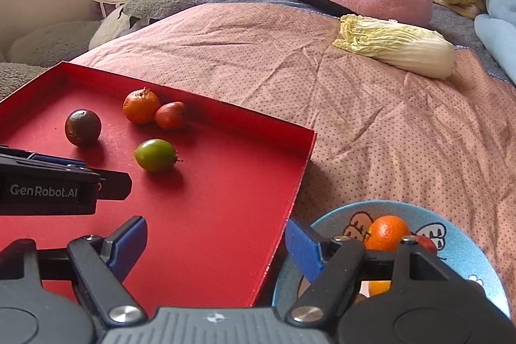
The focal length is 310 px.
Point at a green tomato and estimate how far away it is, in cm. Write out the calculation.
Position in the image: (154, 155)
Endpoints: (140, 166), (171, 145)
Size in pixels = √((171 − 140)² + (166 − 145)²) = 37 px
Actual size ≈ 3.2 cm
Depth = focal length × actual size ÷ size in pixels = 310 × 3.2 ÷ 37 = 26.8 cm
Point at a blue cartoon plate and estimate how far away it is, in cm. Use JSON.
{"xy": [351, 220], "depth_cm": 22.2}
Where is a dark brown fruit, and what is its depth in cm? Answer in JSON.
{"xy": [83, 123], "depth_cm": 27.7}
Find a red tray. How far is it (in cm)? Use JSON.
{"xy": [216, 214], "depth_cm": 24.0}
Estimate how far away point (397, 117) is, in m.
0.33
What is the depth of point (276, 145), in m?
0.29
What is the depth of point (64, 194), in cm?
12.0
